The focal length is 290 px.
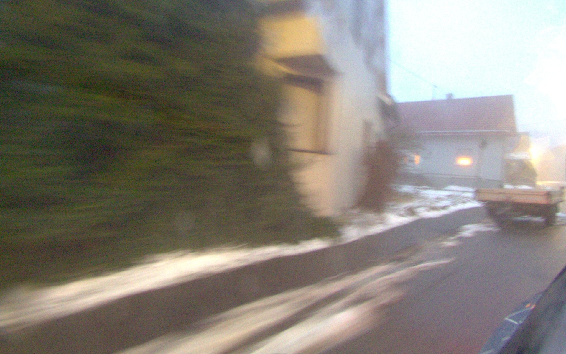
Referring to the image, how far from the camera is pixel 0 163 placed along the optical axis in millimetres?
2862

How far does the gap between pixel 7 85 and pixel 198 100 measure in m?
2.16

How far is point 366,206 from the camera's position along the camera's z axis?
26.7ft

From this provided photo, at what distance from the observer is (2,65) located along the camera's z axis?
10.3ft

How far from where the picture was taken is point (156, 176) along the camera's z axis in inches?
158

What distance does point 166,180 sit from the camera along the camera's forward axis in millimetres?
4086

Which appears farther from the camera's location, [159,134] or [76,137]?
[159,134]

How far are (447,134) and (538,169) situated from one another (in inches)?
825

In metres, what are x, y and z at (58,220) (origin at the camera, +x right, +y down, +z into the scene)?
(-2.41, 0.49, 3.19)

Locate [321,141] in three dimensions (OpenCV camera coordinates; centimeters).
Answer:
(90, -65, 622)

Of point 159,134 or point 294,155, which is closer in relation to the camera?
point 159,134

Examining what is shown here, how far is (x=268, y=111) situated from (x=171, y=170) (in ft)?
7.03

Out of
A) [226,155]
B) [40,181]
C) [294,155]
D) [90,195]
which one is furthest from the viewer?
[294,155]

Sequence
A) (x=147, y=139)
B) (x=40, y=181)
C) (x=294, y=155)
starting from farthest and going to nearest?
(x=294, y=155), (x=147, y=139), (x=40, y=181)

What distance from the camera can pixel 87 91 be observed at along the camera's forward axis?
3.62m

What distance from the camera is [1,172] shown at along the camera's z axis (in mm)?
2841

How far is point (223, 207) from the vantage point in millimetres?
4773

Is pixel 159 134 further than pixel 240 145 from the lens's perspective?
No

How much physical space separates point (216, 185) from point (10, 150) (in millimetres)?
2462

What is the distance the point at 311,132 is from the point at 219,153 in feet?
7.82

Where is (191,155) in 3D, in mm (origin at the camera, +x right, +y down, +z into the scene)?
(-1360, -271, 4529)

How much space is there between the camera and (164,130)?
14.0 feet

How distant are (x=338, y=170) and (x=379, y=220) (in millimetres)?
1952
